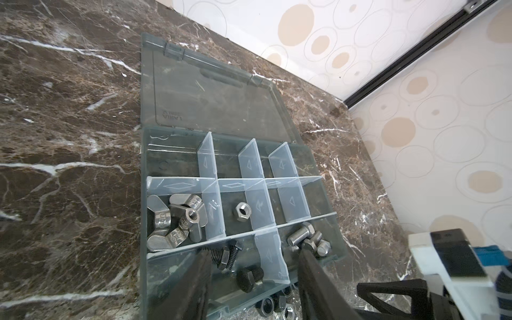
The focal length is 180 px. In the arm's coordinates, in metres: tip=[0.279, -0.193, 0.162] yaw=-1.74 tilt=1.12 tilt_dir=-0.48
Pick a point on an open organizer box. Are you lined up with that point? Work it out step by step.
Open organizer box: pixel (144, 194)
Going straight down, the gripper lands at: (178, 274)
Error right in the picture ≈ -0.057 m
Error up in the picture ≈ 0.060 m
Picture right, in the arm's axes = (cos(yaw), sin(yaw)) = (cos(-1.74), sin(-1.74)) = (-0.168, -0.986)
Picture up, in the arm's axes = (-sin(yaw), cos(yaw)) = (0.986, -0.168)
Move = error right × picture right + error up × picture up = -0.057 × (-0.168, -0.986) + 0.060 × (0.986, -0.168) = (0.069, 0.046) m
Target = tip + move = (0.279, -0.193) + (0.069, 0.046) = (0.348, -0.147) m
Length of the move = √(0.069² + 0.046²) = 0.083 m
Lined up (within 0.02 m)? 0.083 ≥ 0.02, so no
